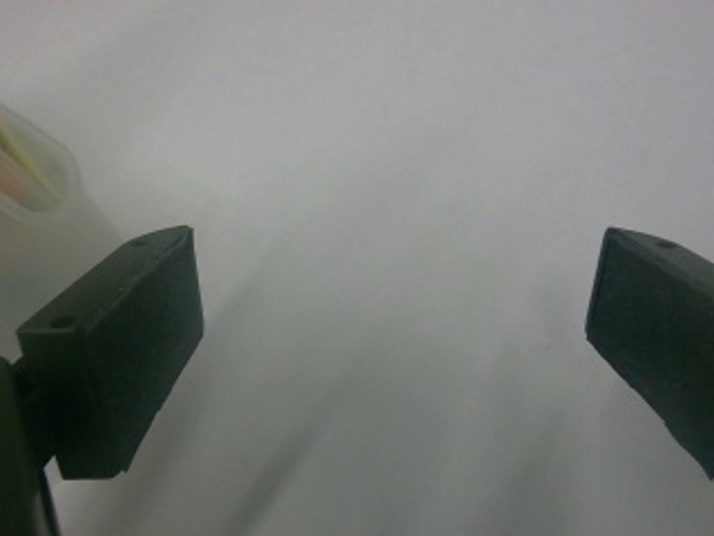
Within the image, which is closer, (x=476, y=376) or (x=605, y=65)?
(x=476, y=376)

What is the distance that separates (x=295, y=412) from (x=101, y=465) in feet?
0.190

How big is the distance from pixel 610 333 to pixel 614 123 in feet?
0.322

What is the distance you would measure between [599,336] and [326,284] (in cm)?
7.4

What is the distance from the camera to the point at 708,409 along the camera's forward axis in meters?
0.070

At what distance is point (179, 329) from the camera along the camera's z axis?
0.303 ft

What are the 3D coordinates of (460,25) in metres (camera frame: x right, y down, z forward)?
(0.044, -0.102, 0.202)

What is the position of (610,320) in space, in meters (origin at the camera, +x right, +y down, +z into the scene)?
(0.048, 0.010, 0.091)

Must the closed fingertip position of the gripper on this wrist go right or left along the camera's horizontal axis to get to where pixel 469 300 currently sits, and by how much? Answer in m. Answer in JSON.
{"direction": "right", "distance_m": 0.025}

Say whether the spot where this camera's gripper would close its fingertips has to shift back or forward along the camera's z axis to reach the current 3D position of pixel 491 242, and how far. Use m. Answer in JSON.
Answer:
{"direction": "forward", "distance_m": 0.034}

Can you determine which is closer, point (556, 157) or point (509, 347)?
point (509, 347)

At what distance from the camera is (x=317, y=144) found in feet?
0.577

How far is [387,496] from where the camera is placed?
10.9 centimetres

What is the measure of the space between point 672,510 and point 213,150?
17.4cm

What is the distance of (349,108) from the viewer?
18.4 centimetres

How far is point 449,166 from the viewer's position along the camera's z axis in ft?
0.526

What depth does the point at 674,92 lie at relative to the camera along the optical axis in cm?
16.3

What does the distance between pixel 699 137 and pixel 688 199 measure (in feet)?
0.089

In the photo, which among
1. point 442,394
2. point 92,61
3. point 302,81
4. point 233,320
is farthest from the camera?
point 92,61

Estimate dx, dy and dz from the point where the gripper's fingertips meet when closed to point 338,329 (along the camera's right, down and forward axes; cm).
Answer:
(-1.1, 2.1, 2.6)

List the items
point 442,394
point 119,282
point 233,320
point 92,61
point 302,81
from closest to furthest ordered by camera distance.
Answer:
point 119,282, point 442,394, point 233,320, point 302,81, point 92,61

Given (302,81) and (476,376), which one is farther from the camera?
(302,81)

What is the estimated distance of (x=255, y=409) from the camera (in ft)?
0.410

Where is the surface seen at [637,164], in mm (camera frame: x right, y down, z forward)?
(87, -32, 149)

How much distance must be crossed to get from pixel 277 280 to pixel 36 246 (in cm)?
8.9

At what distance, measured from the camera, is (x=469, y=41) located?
196 mm

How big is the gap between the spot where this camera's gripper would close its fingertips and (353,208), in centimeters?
5.1
